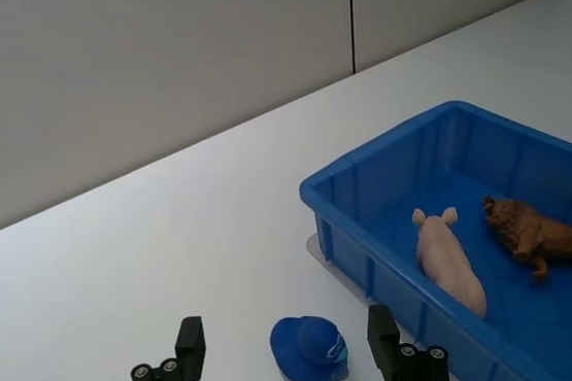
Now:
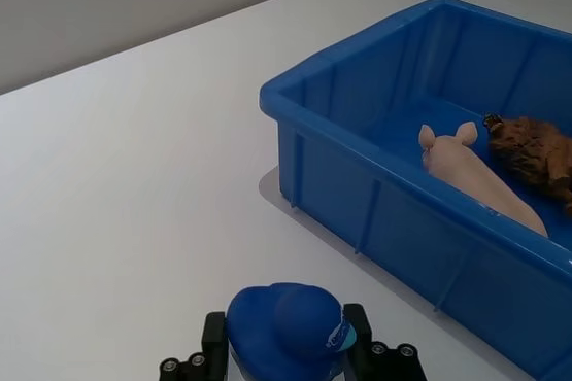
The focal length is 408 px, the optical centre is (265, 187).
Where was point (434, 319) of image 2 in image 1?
hidden
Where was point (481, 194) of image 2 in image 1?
[442, 264]
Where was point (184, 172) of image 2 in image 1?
[256, 230]
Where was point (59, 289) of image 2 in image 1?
[172, 306]
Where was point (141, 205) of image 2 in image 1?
[225, 253]
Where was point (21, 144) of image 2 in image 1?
[151, 205]
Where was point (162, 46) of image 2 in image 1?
[249, 127]
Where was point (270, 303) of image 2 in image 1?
[294, 325]
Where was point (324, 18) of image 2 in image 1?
[380, 97]
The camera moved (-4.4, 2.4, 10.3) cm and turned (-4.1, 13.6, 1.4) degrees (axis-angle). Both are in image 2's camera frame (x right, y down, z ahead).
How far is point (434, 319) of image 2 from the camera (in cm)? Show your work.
Same point in image 1: hidden, so can't triangulate
Depth by eye ~ 18.8 cm
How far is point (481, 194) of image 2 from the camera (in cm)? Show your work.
Same point in image 1: (442, 264)
Lens distortion: small
Without the rotation = (442, 264) rotated by (4.1, -13.6, -1.4) degrees = (336, 227)
Shift in x = 336 - 481 = -145 px
Pixels from centre = 336 - 265 = 71 px
Depth = (focal length * move right - pixels from centre * move ahead) / shift = (408 * (-4.4) - 71 * 10.3) / (-145) = (-1795.2 - 731.3) / (-145) = -2526.5 / (-145) = 17.4 cm
